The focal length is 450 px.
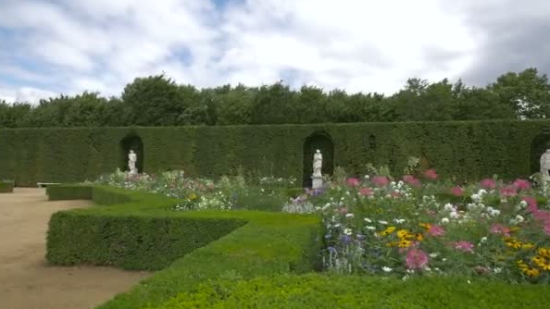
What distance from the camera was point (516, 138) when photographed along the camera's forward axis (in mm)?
15613

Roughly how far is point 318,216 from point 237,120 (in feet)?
78.7

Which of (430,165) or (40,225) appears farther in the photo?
(430,165)

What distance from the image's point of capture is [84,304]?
463 centimetres

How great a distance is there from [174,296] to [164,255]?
11.4 ft

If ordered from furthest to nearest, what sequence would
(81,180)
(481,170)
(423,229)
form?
(81,180) → (481,170) → (423,229)

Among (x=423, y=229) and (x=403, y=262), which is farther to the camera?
(x=423, y=229)

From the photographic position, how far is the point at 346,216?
5148mm

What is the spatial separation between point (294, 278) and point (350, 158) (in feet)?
49.2

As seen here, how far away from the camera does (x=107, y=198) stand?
1154 cm

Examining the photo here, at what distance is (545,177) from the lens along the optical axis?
39.5ft

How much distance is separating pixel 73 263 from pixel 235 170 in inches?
479

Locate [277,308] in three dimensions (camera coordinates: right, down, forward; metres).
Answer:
(0.01, 0.81, 2.37)

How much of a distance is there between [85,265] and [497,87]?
34.4 meters

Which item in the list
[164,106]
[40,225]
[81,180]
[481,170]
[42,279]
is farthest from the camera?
[164,106]

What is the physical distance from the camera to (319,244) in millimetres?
4928

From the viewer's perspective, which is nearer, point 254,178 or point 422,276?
point 422,276

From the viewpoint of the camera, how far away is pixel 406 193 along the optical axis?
6.93 m

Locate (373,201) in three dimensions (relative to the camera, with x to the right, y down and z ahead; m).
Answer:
(1.27, 0.60, 5.79)

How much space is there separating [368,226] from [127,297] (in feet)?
9.08

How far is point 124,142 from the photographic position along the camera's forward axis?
2121 cm

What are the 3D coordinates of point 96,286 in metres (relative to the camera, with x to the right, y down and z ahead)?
(-2.12, 1.57, 5.34)

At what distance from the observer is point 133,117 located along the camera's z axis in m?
31.3
